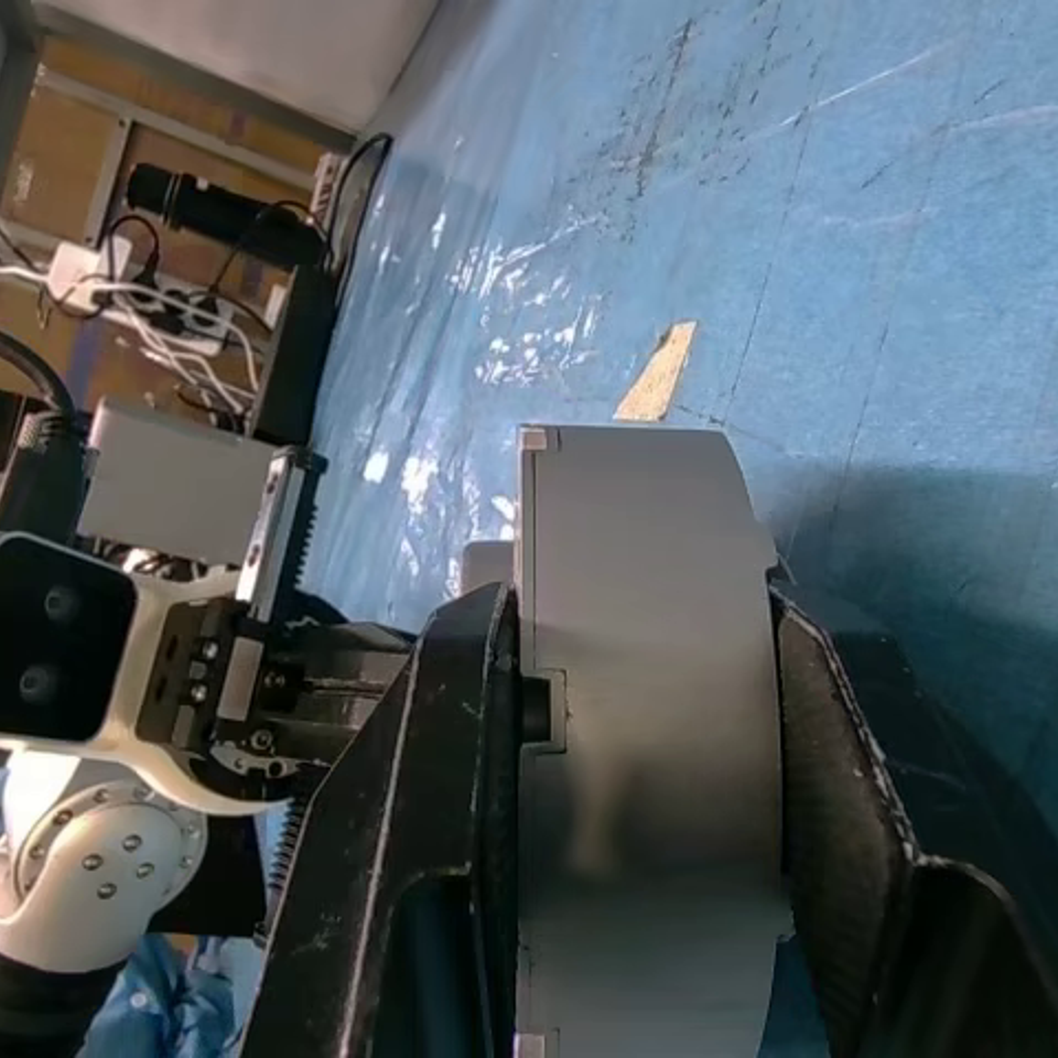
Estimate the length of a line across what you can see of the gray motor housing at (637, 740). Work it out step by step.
Real size ~ 2.3 cm
Edges: (528, 741), (779, 740)
Size in pixels = sqrt((779 - 528)**2 + (741 - 740)**2) = 251 px
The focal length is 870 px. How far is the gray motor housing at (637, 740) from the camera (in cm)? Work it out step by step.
Distance = focal length * real size / size in pixels = 870 * 2.3 / 251 = 8.0 cm
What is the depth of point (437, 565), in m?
0.33
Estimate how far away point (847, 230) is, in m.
0.16
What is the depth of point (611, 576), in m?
0.09
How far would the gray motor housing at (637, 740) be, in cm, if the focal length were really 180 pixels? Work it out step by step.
Distance = focal length * real size / size in pixels = 180 * 2.3 / 251 = 1.6 cm
